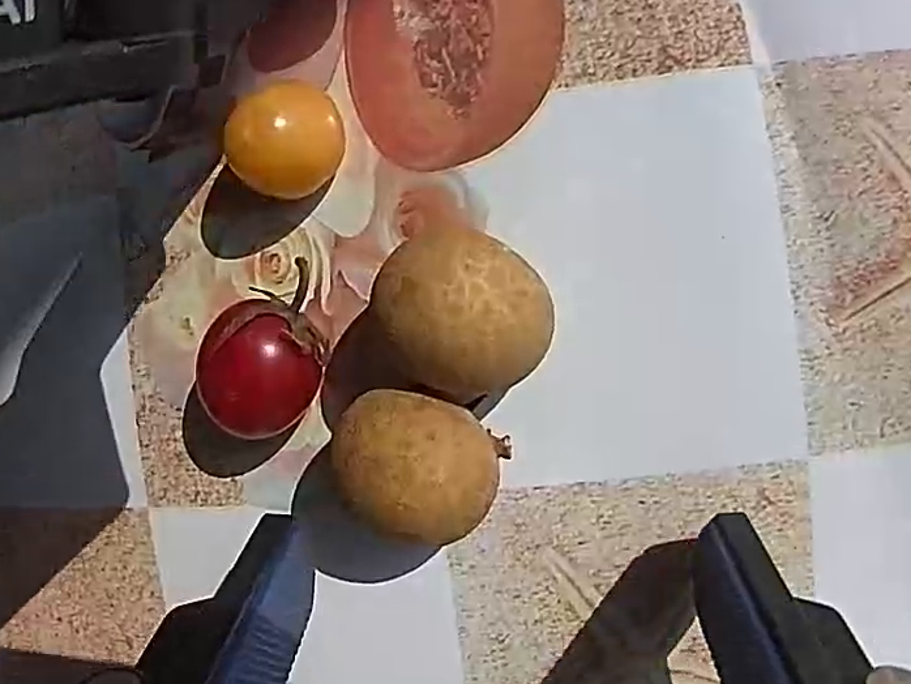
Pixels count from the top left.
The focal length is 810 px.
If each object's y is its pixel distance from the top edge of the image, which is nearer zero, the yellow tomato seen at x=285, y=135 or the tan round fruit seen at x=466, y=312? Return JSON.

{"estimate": "the yellow tomato"}

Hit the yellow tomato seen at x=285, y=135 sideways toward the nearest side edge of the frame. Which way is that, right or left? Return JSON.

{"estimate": "left"}

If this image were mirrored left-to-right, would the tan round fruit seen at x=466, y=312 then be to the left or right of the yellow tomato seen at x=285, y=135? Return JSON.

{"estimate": "left"}

